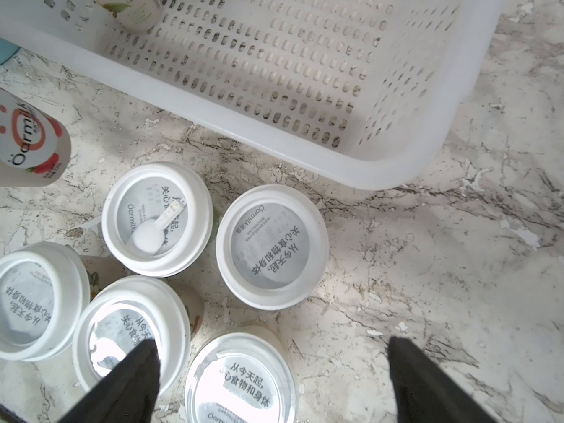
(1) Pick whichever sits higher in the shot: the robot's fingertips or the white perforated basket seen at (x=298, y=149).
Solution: the white perforated basket seen at (x=298, y=149)
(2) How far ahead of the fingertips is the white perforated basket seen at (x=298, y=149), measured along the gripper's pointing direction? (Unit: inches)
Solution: 3.1 inches
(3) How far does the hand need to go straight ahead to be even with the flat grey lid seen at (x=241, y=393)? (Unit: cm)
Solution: 4.3 centimeters
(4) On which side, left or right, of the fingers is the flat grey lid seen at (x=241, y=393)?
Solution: left
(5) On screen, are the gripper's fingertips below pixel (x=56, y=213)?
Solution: yes
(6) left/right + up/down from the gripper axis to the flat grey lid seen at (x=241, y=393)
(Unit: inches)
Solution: left: 0.7 inches / down: 3.6 inches
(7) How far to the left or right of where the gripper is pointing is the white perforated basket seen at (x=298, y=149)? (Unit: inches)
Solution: right: 0.6 inches
